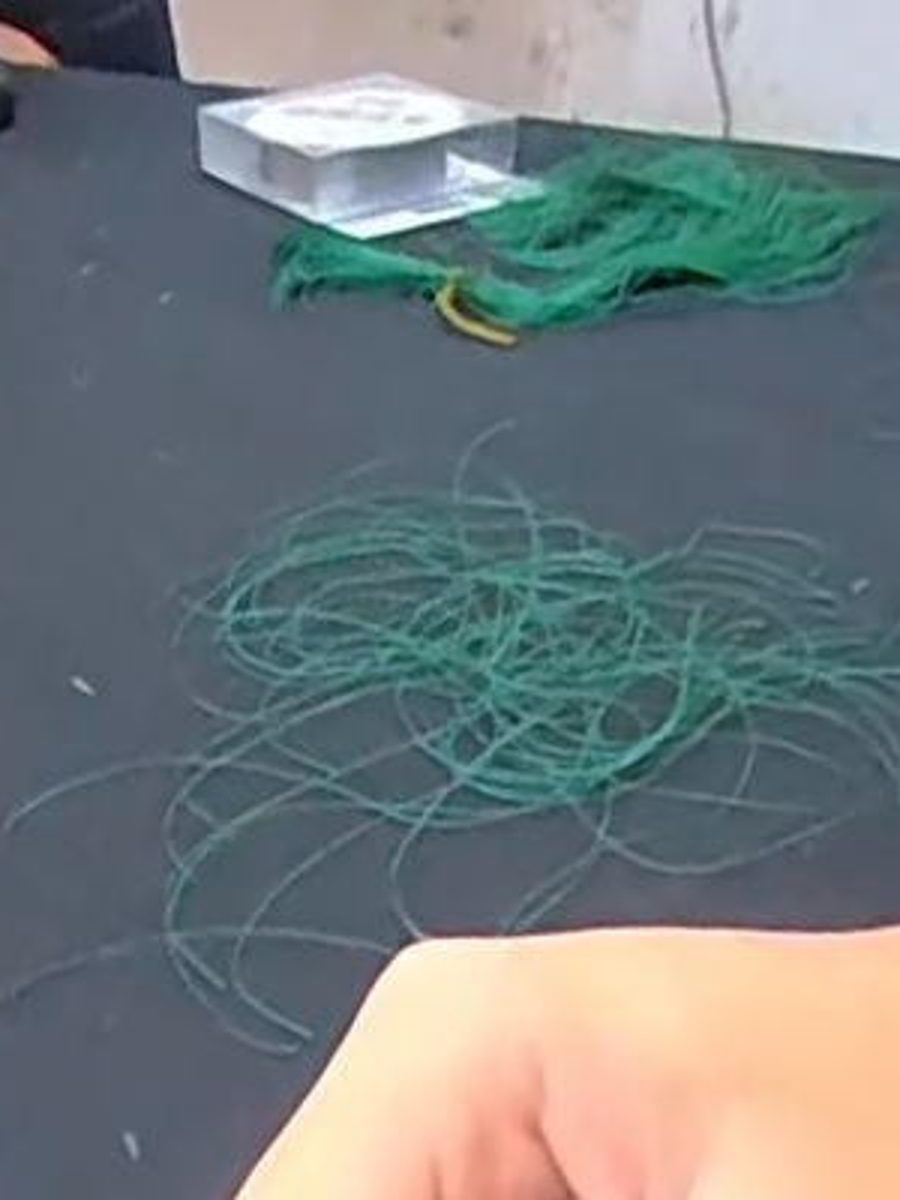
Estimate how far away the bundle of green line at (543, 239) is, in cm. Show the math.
Opposite edges: (275, 270), (882, 203)
True size: about 19.6 cm
Size in the image = sqrt((882 - 275)^2 + (270 - 203)^2) = 611 px
Focal length: about 1730 px
Depth = focal length * true size / size in the image = 1730 * 19.6 / 611 = 55.5 cm
